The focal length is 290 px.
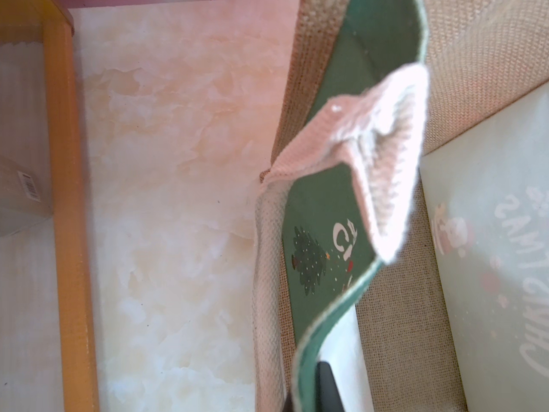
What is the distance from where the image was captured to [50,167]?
278 millimetres

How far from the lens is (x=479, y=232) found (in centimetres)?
19.2

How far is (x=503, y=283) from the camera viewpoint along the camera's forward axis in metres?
0.18

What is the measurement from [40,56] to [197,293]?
0.26 m

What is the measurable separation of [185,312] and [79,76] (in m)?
0.24

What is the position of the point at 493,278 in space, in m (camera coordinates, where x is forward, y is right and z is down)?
(0.186, 0.157, 0.049)

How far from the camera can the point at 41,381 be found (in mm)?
254

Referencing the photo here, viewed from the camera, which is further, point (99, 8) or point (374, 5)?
point (99, 8)

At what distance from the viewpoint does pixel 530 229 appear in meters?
0.15

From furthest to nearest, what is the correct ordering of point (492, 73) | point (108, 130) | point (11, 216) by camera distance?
point (108, 130), point (11, 216), point (492, 73)

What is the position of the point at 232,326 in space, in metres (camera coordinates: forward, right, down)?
(0.267, -0.036, 0.102)

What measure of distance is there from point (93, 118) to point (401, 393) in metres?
0.38

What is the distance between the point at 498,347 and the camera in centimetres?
19.1

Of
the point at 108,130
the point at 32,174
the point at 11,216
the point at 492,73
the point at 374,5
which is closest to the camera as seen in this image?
the point at 374,5

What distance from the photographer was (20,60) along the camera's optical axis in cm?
31.0

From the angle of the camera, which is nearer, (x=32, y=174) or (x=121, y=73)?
(x=32, y=174)

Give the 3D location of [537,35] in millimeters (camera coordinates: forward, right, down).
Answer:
(112, 115, -70)

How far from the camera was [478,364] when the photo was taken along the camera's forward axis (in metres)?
0.22

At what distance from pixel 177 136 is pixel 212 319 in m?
0.17

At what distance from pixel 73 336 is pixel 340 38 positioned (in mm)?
274

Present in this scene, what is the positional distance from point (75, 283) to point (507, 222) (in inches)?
12.58

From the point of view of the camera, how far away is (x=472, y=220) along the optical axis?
198 millimetres

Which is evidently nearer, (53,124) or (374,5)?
(374,5)
